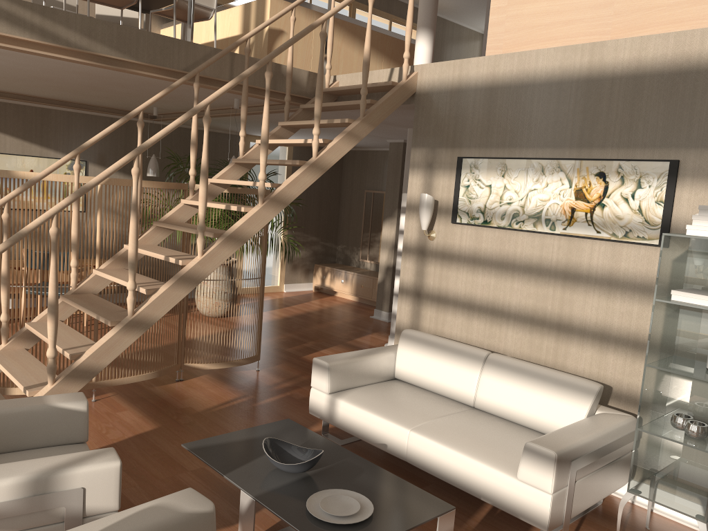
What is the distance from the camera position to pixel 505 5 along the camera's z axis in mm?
4422

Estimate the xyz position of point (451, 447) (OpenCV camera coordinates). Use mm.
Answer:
(518, 964, 3244)

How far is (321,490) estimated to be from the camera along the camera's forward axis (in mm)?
2832

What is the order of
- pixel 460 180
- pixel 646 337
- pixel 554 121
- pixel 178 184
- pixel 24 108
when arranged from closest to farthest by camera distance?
pixel 646 337 < pixel 554 121 < pixel 460 180 < pixel 178 184 < pixel 24 108

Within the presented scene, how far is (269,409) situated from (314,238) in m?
5.77

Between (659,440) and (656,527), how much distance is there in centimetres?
52

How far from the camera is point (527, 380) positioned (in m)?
3.62

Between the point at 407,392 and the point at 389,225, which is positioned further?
the point at 389,225

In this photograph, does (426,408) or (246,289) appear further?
(246,289)

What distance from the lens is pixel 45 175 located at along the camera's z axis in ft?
12.9

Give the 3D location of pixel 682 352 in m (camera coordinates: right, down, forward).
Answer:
(1.69, 0.45, 3.16)

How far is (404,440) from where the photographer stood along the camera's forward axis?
3.46 m

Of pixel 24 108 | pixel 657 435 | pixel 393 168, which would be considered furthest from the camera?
pixel 393 168

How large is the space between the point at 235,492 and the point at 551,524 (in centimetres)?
164

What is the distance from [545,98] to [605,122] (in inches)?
18.0

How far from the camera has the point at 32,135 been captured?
7.11m

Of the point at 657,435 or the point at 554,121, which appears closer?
the point at 657,435

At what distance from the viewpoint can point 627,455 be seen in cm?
336

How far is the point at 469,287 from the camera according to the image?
4465 mm

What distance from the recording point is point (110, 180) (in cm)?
436

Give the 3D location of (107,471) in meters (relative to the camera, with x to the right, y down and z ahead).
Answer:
(-0.94, 0.78, 2.34)

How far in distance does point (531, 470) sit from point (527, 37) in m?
2.95

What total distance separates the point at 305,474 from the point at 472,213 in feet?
7.48
